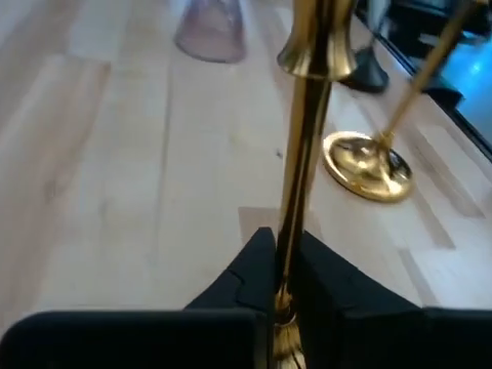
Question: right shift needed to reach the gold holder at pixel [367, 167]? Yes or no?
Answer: yes

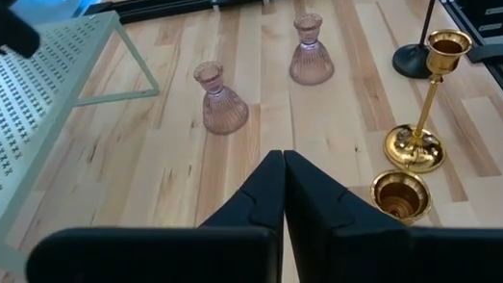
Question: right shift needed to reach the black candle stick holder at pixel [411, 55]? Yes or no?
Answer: yes

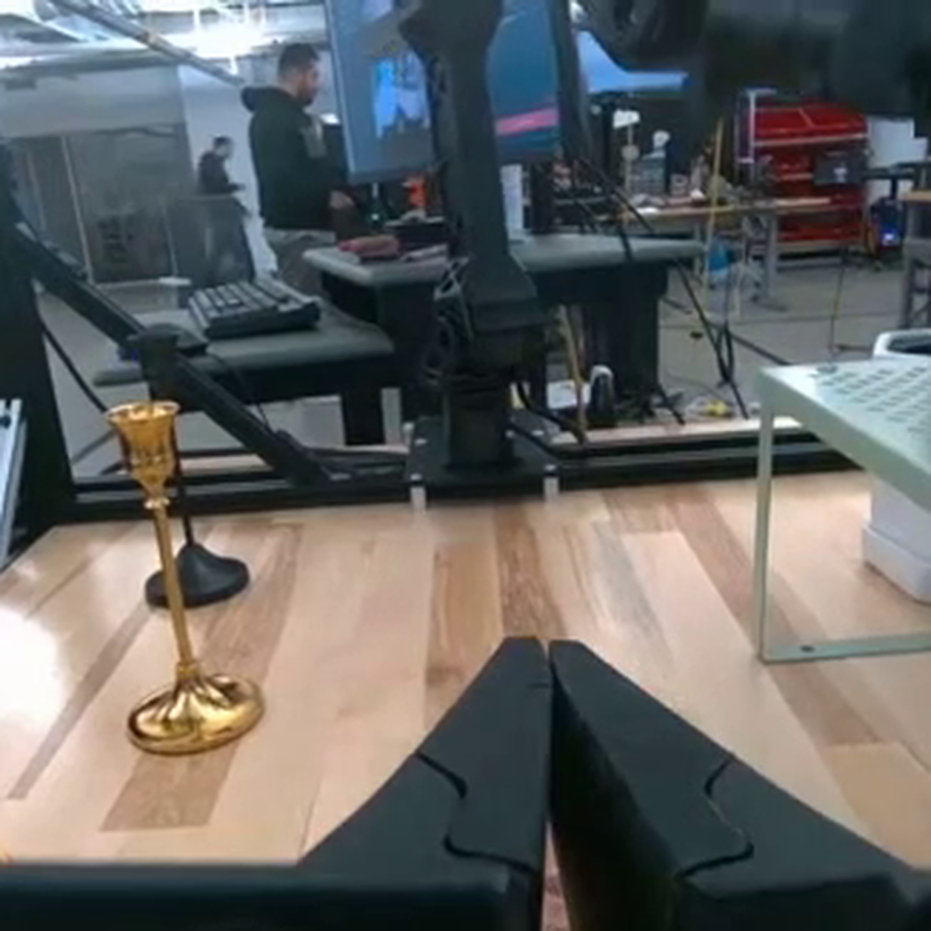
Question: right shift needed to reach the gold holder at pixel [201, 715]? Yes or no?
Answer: no

